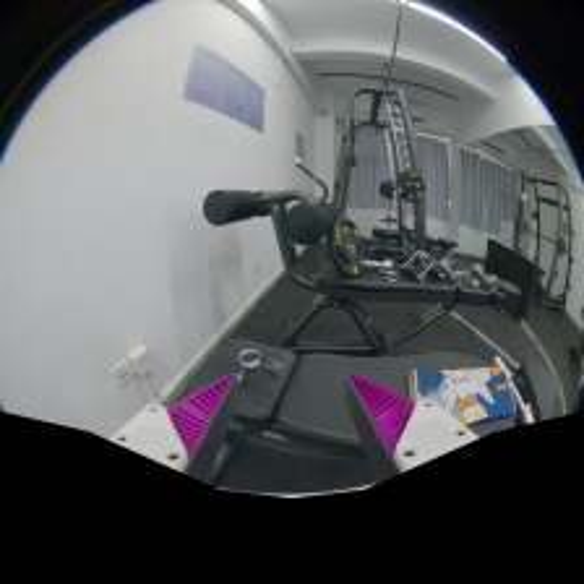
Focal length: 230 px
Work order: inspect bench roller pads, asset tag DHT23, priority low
i need the depth for the white socket near (126, 374)
Use m. 0.68 metres
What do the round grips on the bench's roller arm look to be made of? Black foam
The white wall near (118, 222) and pixel (168, 389): which is further from the camera? Pixel (168, 389)
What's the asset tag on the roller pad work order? DHT23
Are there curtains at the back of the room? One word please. Yes
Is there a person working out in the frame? No, nobody is visible in the frame.
